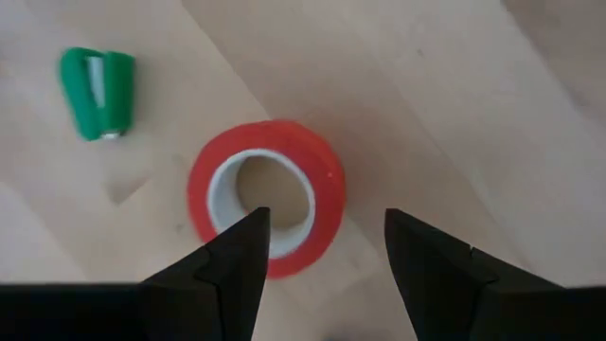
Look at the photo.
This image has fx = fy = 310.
<question>How far does the spot at pixel column 185, row 159 lie from the point of view of this shot?
[A] 7.0 centimeters
[B] 1.6 centimeters
[C] 14.7 centimeters
[D] 3.3 centimeters</question>
<answer>C</answer>
<question>How far does the spot at pixel column 549, row 232 lie from the point of view of this shot?
[A] 12.3 centimeters
[B] 24.7 centimeters</question>
<answer>A</answer>
<question>How far does the red tape roll at column 267, row 197 lie from the point of view of this shot?
[A] 54.2 centimeters
[B] 7.3 centimeters
[C] 14.3 centimeters
[D] 27.8 centimeters</question>
<answer>C</answer>
<question>How far does the spot at pixel column 62, row 154 lie from the point of view of this shot?
[A] 11.0 centimeters
[B] 16.0 centimeters</question>
<answer>B</answer>
<question>How far does the spot at pixel column 397, row 25 lie from the point of view of this shot?
[A] 6.7 centimeters
[B] 11.9 centimeters
[C] 3.8 centimeters</question>
<answer>B</answer>
